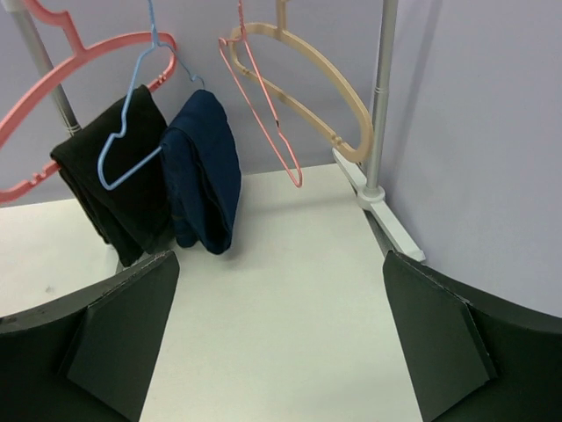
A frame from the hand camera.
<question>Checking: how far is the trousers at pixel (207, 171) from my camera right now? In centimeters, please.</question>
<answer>53.6 cm</answer>
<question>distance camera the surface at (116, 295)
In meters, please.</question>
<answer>0.096 m</answer>
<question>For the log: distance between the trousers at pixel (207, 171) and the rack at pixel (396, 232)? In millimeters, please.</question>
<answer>358 mm</answer>
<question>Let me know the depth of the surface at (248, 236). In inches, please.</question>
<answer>27.1 in</answer>
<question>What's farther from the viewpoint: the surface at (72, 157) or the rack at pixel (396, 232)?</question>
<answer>the rack at pixel (396, 232)</answer>
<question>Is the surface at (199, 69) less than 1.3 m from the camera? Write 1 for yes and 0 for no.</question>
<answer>1</answer>
